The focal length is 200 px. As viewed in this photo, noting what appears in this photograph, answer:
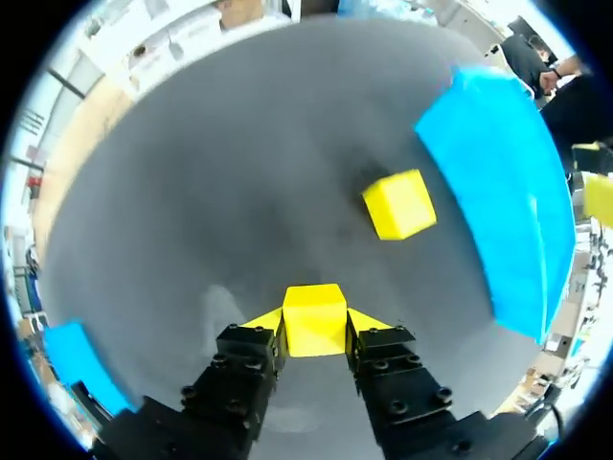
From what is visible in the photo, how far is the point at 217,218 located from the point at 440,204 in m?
0.167

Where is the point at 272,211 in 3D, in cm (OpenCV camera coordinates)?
(-2.8, -1.5, 12.8)

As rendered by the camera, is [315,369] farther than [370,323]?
Yes

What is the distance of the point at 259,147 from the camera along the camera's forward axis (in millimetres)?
127

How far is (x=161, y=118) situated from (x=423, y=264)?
10.08 inches

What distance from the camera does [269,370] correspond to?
0.220ft

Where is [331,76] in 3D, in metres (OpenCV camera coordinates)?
(0.014, -0.135, 0.134)

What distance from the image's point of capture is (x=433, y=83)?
14.7 centimetres

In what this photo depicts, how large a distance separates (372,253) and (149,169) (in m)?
0.188

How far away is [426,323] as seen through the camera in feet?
0.444

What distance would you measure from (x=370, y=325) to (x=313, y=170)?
10.0cm

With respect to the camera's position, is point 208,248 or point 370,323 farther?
point 208,248

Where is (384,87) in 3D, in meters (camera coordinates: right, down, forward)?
(0.062, -0.132, 0.139)

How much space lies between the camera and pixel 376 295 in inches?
5.21

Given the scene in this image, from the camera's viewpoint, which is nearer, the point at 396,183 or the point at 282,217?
the point at 396,183

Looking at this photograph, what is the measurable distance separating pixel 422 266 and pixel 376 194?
71mm

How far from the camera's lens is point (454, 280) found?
0.456 ft

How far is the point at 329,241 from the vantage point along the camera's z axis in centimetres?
13.1

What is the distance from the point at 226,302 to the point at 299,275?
0.179 ft

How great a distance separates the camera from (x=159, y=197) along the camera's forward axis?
0.119 m

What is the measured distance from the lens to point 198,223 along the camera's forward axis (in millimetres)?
123
